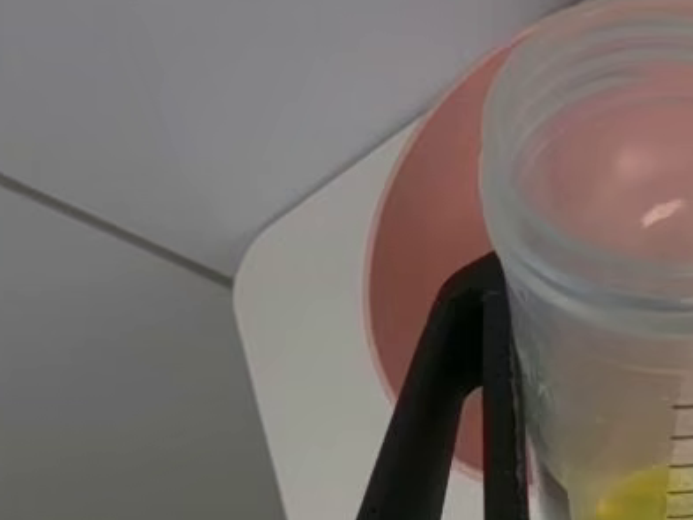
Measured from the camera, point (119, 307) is 0.522m away.
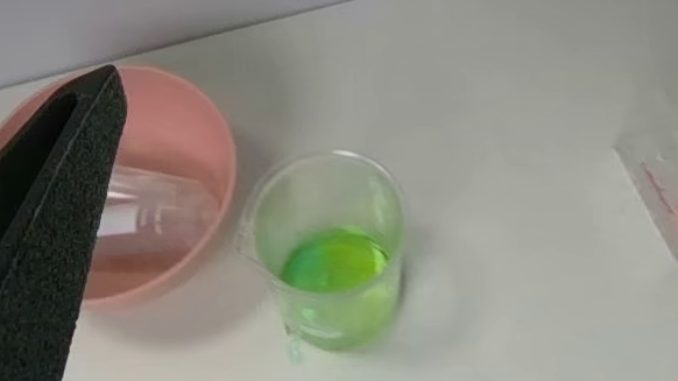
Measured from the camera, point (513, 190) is 0.499m away.
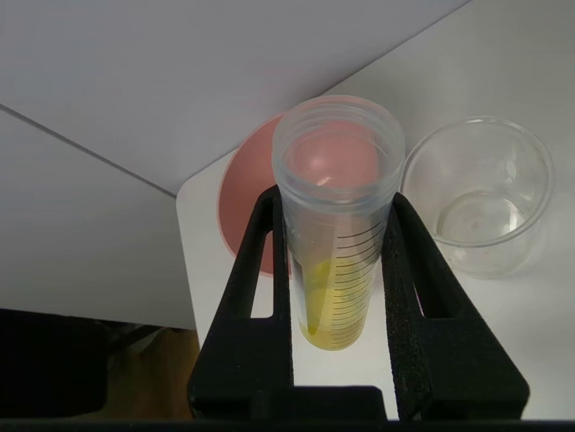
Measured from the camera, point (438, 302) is 0.085m away.
